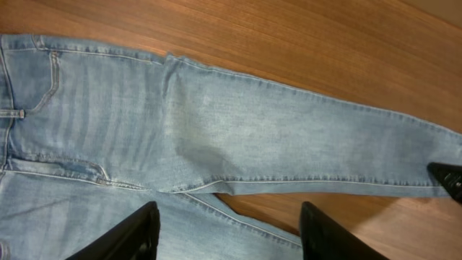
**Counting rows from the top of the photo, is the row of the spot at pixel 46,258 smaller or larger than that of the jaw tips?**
Larger.

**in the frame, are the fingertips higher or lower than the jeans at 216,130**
Lower.

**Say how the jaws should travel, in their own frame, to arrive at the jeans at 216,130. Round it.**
3 cm left / 10 cm down / 29 cm forward.

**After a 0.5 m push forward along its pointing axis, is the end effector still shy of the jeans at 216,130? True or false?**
False.

